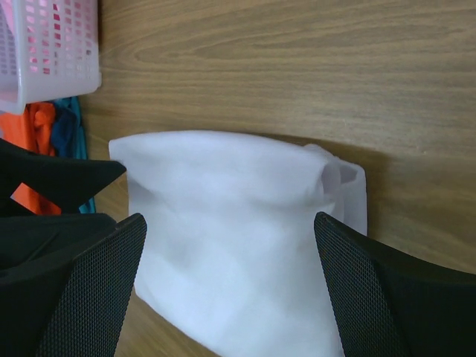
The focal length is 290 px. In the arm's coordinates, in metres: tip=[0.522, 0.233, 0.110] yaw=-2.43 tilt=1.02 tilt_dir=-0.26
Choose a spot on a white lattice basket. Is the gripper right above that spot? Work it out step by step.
White lattice basket: pixel (48, 36)
Where the gripper would land: (272, 208)
Error right in the picture ~ -0.297 m
Error up in the picture ~ 0.172 m
Picture right, in the arm's axes = (cos(yaw), sin(yaw)) = (cos(-2.43), sin(-2.43)) = (-0.757, -0.653)
Picture up, in the arm's axes = (-sin(yaw), cos(yaw)) = (0.653, -0.757)
Move = error right * picture right + error up * picture up = -0.297 * (-0.757, -0.653) + 0.172 * (0.653, -0.757) = (0.337, 0.064) m
New position = tip + move = (0.522, 0.233) + (0.337, 0.064) = (0.859, 0.297) m
Length of the move = sqrt(0.337**2 + 0.064**2) = 0.343 m
Lined up (within 0.02 m)? 0.343 >= 0.02, so no
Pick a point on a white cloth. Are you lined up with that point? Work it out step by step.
White cloth: pixel (228, 201)
Where the gripper would land: (272, 208)
Error right in the picture ~ -0.043 m
Error up in the picture ~ -0.001 m
Picture right, in the arm's axes = (cos(yaw), sin(yaw)) = (cos(-2.43), sin(-2.43)) = (-0.757, -0.653)
Picture up, in the arm's axes = (-sin(yaw), cos(yaw)) = (0.653, -0.757)
Move = error right * picture right + error up * picture up = -0.043 * (-0.757, -0.653) + (-0.001) * (0.653, -0.757) = (0.032, 0.029) m
New position = tip + move = (0.522, 0.233) + (0.032, 0.029) = (0.554, 0.262) m
Length of the move = sqrt(0.032**2 + 0.029**2) = 0.043 m
Lined up (within 0.02 m)? 0.043 >= 0.02, so no
